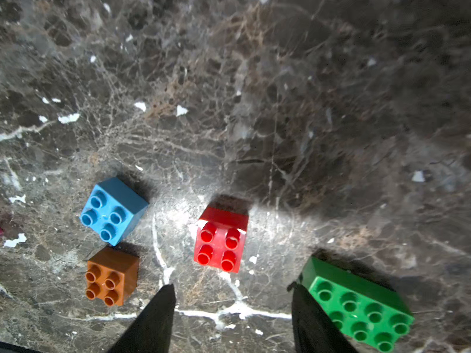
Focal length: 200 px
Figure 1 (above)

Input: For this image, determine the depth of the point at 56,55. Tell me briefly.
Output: I'd estimate 0.13 m.
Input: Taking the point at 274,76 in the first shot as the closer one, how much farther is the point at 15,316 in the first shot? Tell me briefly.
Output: Roughly 0.09 m.
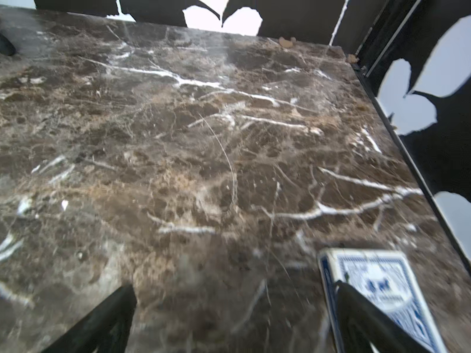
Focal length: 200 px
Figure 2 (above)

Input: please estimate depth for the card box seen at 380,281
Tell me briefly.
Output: Around 0.15 m.
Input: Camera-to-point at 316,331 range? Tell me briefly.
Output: It's about 0.15 m away.
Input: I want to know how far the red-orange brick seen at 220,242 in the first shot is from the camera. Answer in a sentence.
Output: The red-orange brick seen at 220,242 in the first shot sits about 0.13 m away.
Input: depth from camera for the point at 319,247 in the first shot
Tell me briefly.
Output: Depth: 0.14 m.
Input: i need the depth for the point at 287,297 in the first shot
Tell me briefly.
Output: About 0.15 m.
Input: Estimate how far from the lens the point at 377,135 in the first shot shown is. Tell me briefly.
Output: Its depth is about 0.12 m.
